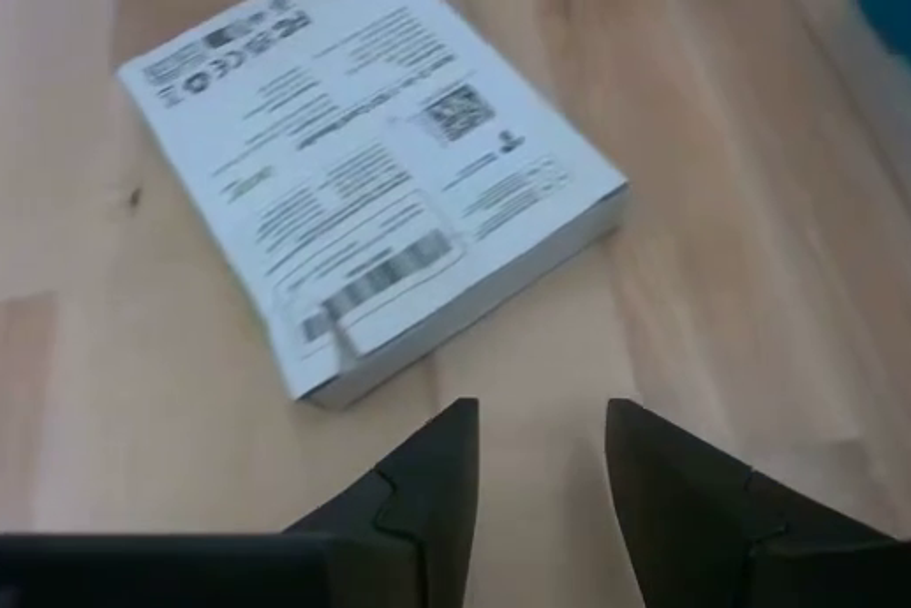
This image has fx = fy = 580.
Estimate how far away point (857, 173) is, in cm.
14.6
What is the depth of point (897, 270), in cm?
13.6
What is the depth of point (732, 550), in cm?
6.2
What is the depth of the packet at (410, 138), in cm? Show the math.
Real size ≈ 8.3 cm
Edge pixels: (219, 242), (521, 78)
Size in the image = √((521 - 219)² + (242 - 78)²) = 344 px
Depth = focal length · real size / size in the image = 580 · 8.3 / 344 = 14.0 cm
